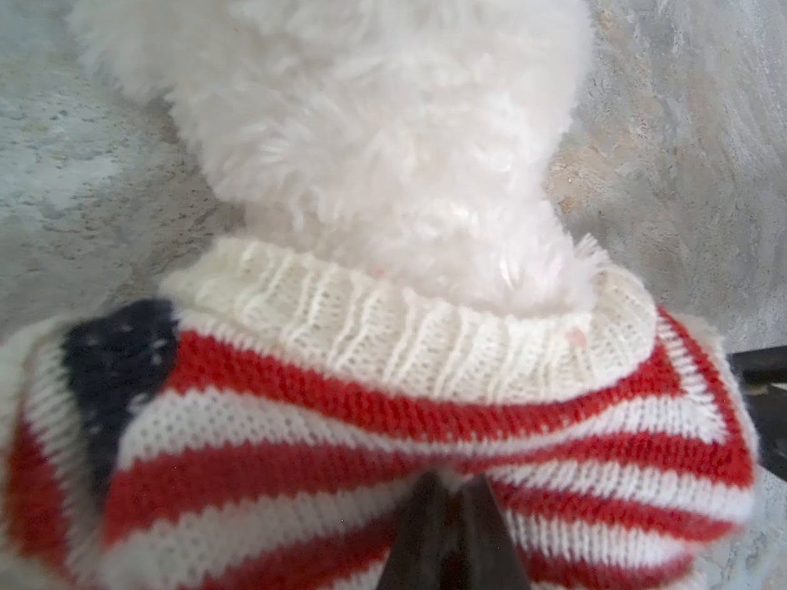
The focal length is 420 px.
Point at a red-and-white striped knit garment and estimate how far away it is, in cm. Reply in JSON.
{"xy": [197, 510], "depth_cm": 6.8}
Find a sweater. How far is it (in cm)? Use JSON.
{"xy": [192, 447], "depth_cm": 7.0}
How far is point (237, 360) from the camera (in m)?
0.07
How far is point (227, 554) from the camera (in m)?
0.07
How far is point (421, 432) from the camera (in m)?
0.08
